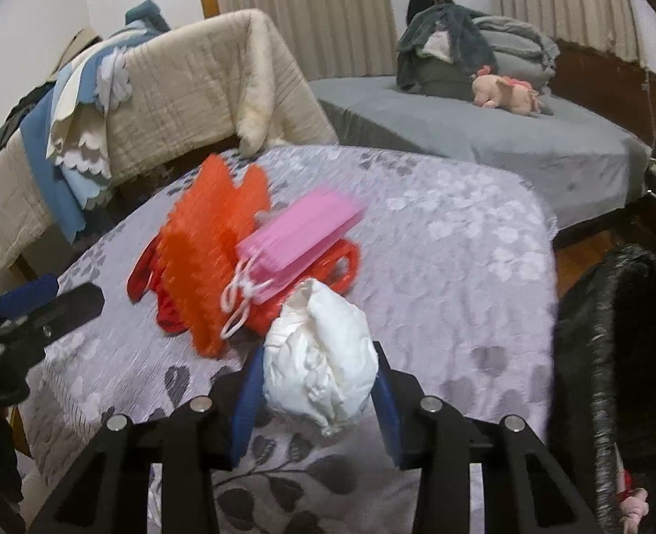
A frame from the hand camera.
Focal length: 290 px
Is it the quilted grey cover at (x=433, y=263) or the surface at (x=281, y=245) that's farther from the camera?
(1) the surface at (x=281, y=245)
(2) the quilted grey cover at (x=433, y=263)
(2) the quilted grey cover at (x=433, y=263)
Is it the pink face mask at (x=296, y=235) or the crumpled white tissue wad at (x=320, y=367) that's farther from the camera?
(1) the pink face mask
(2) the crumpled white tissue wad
(1) the pink face mask
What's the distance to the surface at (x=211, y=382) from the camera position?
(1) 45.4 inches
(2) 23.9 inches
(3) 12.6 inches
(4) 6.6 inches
(4) 6.6 inches
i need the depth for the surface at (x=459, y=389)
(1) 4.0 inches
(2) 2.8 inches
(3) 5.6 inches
(3) 5.6 inches
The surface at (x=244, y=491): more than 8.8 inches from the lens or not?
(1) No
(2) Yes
(1) No
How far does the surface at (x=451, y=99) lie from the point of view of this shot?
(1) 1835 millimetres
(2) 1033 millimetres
(2) 1033 millimetres
